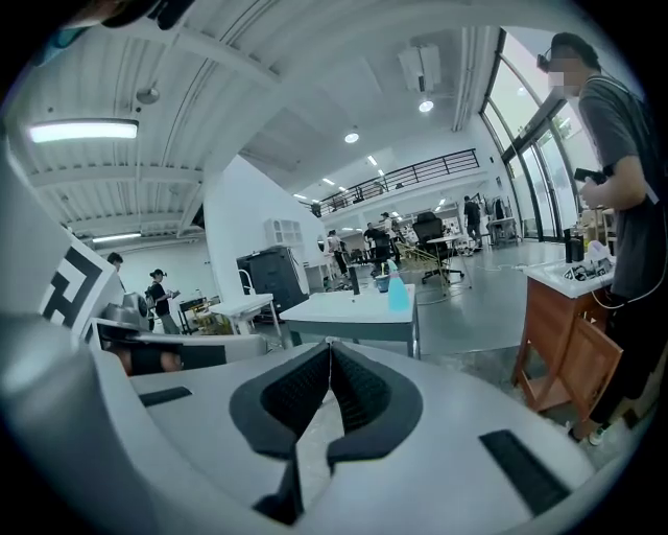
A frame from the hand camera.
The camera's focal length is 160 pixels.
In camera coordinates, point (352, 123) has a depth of 4.41 meters.
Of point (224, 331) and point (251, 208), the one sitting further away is point (251, 208).
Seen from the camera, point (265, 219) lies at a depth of 3.29 meters.
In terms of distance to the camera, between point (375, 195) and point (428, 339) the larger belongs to point (375, 195).
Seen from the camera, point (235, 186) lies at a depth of 2.69 meters.
